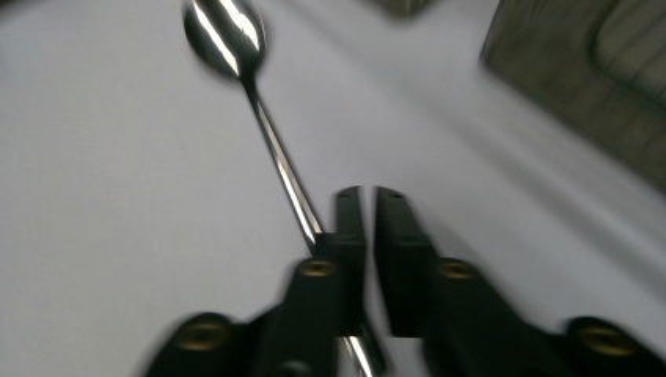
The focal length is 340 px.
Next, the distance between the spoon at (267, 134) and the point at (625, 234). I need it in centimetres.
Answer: 13.4 centimetres
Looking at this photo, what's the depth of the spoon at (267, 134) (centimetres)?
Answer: 14.5 centimetres
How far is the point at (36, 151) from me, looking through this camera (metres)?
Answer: 0.160 metres
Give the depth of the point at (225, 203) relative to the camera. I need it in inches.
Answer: 5.3 inches
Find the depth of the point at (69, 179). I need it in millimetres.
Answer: 151 millimetres
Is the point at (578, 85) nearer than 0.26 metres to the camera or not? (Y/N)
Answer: Y
